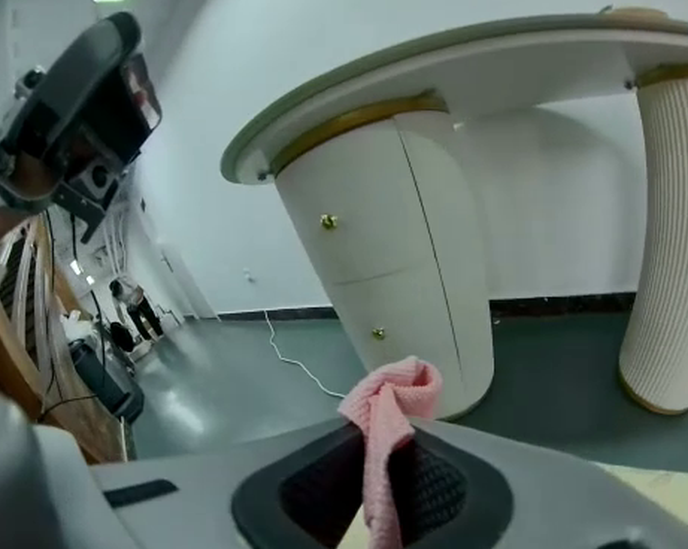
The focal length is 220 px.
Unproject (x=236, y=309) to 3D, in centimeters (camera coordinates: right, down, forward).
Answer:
(-105.9, 32.3, 211.4)

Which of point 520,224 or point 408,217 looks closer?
point 408,217

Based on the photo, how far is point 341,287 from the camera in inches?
16.48

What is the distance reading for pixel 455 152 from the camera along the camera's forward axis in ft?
1.146

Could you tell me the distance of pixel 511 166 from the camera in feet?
1.847

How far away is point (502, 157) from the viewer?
1.865 feet

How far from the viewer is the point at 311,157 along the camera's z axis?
12.92 inches

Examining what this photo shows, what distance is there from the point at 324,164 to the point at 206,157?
58.69 inches

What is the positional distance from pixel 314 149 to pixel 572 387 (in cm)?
84.6

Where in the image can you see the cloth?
[385, 427]

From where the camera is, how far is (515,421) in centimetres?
41.0

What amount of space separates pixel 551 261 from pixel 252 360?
1602 mm

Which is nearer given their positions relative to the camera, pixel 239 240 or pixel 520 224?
pixel 520 224

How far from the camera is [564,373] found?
1.431 feet

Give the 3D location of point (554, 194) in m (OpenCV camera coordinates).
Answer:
(0.645, -0.277, 0.516)

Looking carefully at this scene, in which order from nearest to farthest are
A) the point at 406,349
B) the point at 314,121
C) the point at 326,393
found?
1. the point at 314,121
2. the point at 406,349
3. the point at 326,393

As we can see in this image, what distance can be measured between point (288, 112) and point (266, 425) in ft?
3.267

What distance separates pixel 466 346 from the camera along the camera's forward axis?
0.431 metres
